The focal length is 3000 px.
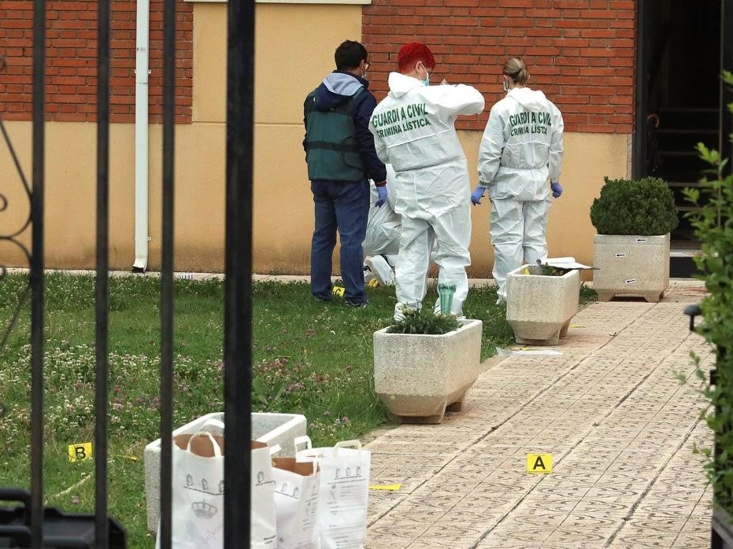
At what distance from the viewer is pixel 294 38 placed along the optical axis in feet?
98.3

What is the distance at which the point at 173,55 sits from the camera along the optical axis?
22.5 feet

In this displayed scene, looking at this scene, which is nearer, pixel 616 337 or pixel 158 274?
pixel 616 337

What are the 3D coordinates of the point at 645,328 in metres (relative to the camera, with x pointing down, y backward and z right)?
(0.42, -23.40, 2.18)

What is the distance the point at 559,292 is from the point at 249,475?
1441 cm

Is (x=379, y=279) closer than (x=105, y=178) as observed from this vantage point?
No

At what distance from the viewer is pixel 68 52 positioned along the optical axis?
30.5m

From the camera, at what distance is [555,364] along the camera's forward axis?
1983 cm

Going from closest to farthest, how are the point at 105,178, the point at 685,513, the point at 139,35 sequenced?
the point at 105,178 → the point at 685,513 → the point at 139,35

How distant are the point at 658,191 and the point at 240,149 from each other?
1983 centimetres

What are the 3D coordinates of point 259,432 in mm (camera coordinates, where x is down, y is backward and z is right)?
(601, -11358, -405)

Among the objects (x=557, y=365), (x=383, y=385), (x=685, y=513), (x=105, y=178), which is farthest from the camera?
(x=557, y=365)

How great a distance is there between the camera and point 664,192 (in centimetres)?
2647

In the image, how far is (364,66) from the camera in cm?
2446

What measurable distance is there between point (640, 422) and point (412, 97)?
4.99 meters

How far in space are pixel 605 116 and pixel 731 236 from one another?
21.4m

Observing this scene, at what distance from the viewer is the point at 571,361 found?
792 inches

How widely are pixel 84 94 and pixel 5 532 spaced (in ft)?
77.8

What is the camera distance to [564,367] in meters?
19.6

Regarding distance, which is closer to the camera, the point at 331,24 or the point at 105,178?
the point at 105,178

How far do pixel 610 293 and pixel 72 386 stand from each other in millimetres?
10498

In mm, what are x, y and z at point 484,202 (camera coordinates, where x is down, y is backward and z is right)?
(-711, -29566, 1165)

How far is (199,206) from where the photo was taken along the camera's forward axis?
30.4 m
